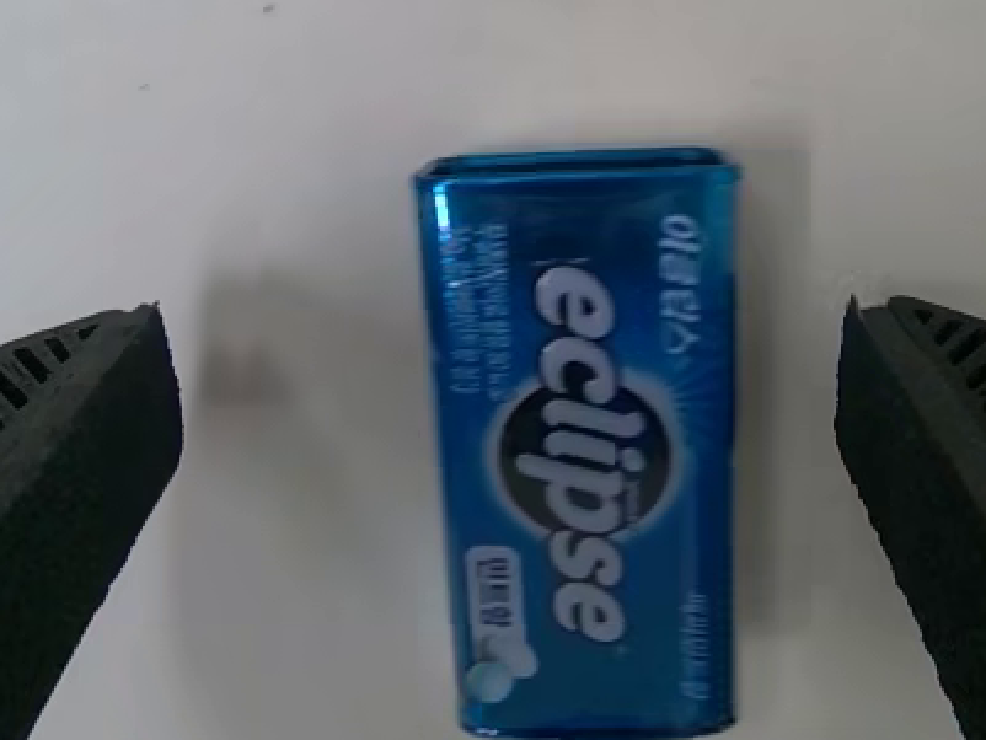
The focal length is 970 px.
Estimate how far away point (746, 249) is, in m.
0.123
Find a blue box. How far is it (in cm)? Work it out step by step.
Position in the image: (579, 269)
Edge pixels: (441, 452), (731, 441)
Apparent size = √((731 - 441)² + (452 - 441)²) = 290 px
True size ≈ 3.5 cm
Depth = focal length × true size / apparent size = 970 × 3.5 / 290 = 11.7 cm
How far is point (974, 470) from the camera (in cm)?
8.2
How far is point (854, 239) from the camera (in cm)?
12.2
